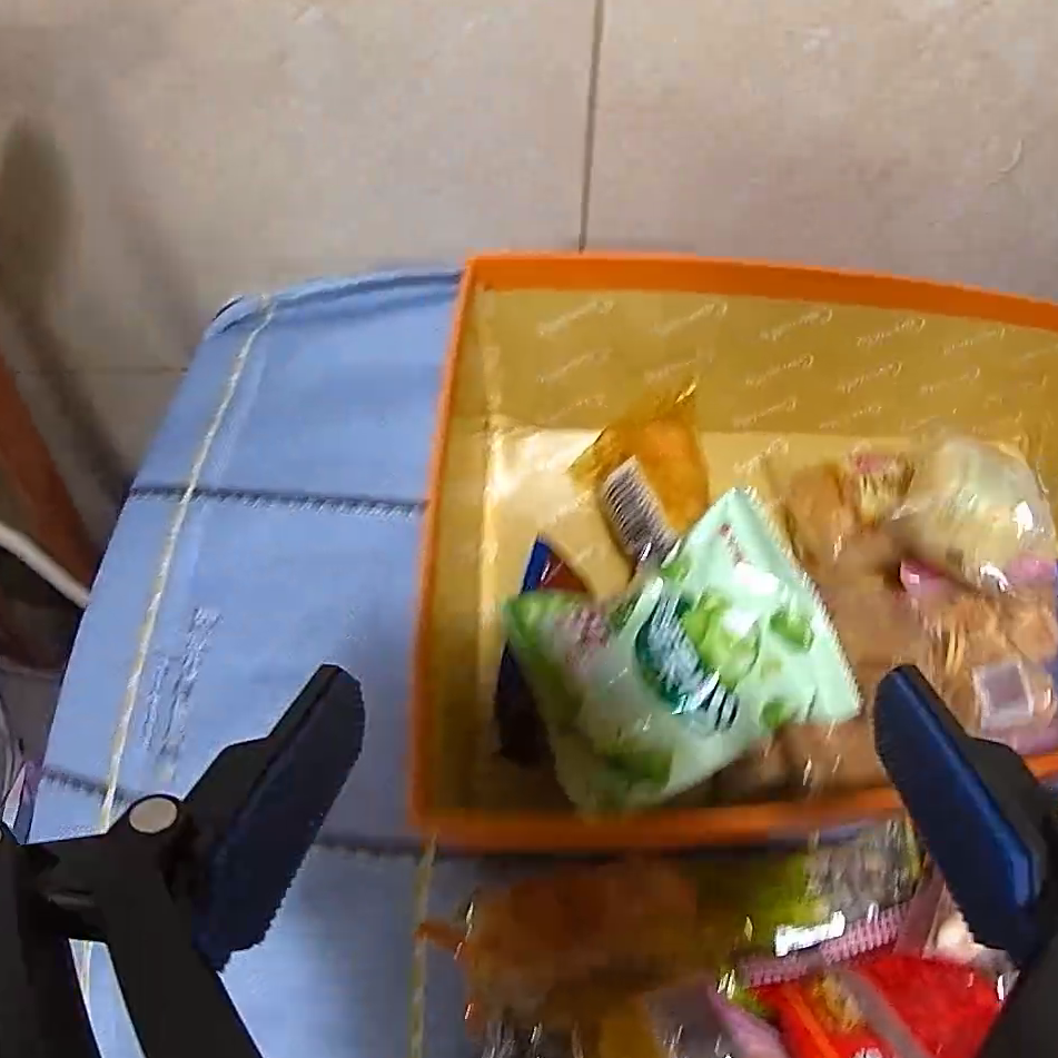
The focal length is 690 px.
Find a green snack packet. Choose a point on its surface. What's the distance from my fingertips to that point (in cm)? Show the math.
Where the fingertips would meet: pixel (616, 667), depth ≈ 13.1 cm
Green snack packet: pixel (653, 689), depth ≈ 21.8 cm
Forward = object depth - fingertip depth = 21.8 - 13.1 = 8.7 cm
Right of the fingertips ≈ 1.2 cm
Down from the fingertips ≈ 3.1 cm
Distance = sqrt(forward^2 + right^2 + down^2) = sqrt(8.7^2 + 1.2^2 + 3.1^2) = 9.3 cm
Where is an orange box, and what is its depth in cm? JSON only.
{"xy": [807, 362], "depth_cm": 32.7}
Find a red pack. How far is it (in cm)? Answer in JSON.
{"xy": [881, 1035], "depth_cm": 15.7}
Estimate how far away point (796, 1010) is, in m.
0.17
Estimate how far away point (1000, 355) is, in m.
0.32
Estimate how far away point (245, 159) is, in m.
0.32
